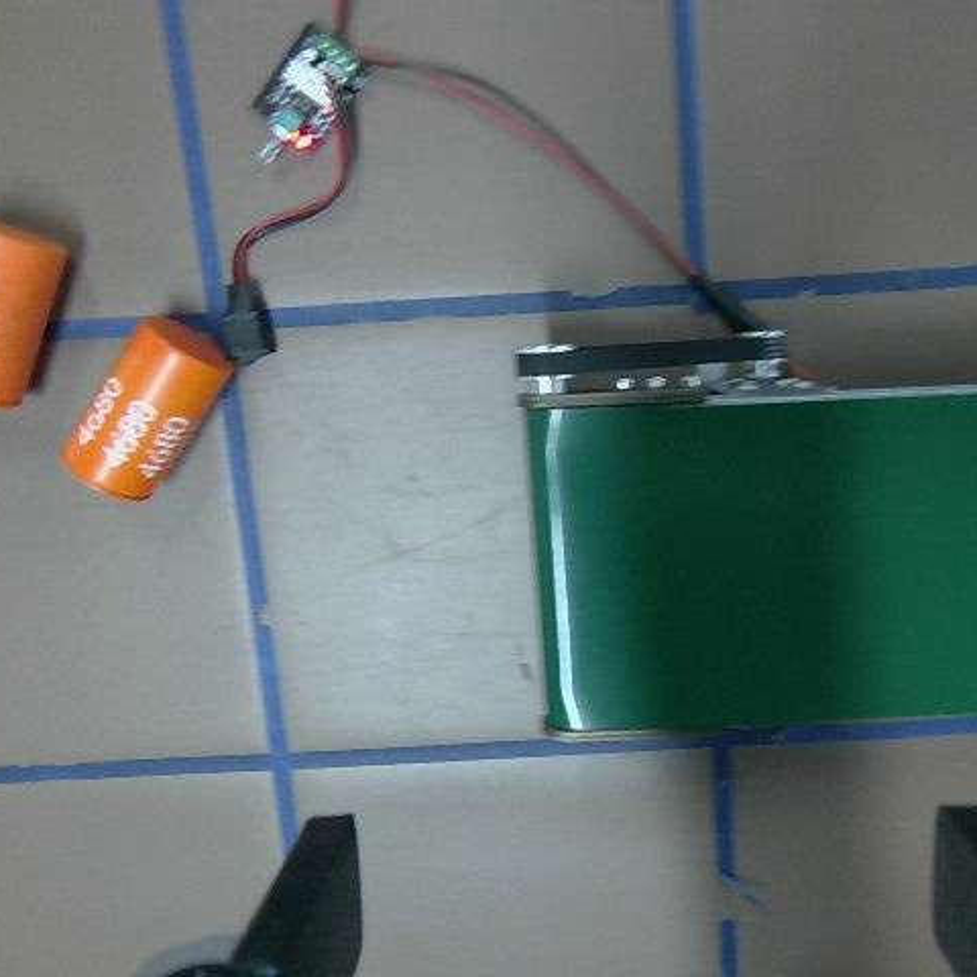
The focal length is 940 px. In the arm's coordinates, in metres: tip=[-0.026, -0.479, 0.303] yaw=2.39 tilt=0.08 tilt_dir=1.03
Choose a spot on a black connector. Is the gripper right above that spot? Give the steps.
Black connector: at (245, 324)
Where the gripper would land: (588, 516)
Gap right in the picture ≈ -0.158 m
Gap up in the picture ≈ 0.085 m
Picture right, in the arm's axes = (cos(yaw), sin(yaw)) = (cos(2.39), sin(2.39)) = (-0.731, 0.683)
Picture up, in the arm's axes = (-sin(yaw), cos(yaw)) = (-0.683, -0.731)
Move = gap right × picture right + gap up × picture up = -0.158 × (-0.731, 0.683) + 0.085 × (-0.683, -0.731) = (0.057, -0.170) m
Target = tip + move = (-0.026, -0.479) + (0.057, -0.170) = (0.031, -0.649) m
Length of the move = √(0.057² + (-0.170)²) = 0.179 m
Lined up (within 0.02 m)? 0.179 ≥ 0.02, so no
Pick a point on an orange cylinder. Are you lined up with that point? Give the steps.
Orange cylinder: at (159, 391)
Where the gripper would land: (588, 516)
Gap right in the picture ≈ -0.191 m
Gap up in the picture ≈ 0.056 m
Picture right, in the arm's axes = (cos(yaw), sin(yaw)) = (cos(2.39), sin(2.39)) = (-0.731, 0.683)
Picture up, in the arm's axes = (-sin(yaw), cos(yaw)) = (-0.683, -0.731)
Move = gap right × picture right + gap up × picture up = -0.191 × (-0.731, 0.683) + 0.056 × (-0.683, -0.731) = (0.101, -0.171) m
Target = tip + move = (-0.026, -0.479) + (0.101, -0.171) = (0.075, -0.650) m
Length of the move = √(0.101² + (-0.171)²) = 0.199 m
Lined up (within 0.02 m)? 0.199 ≥ 0.02, so no
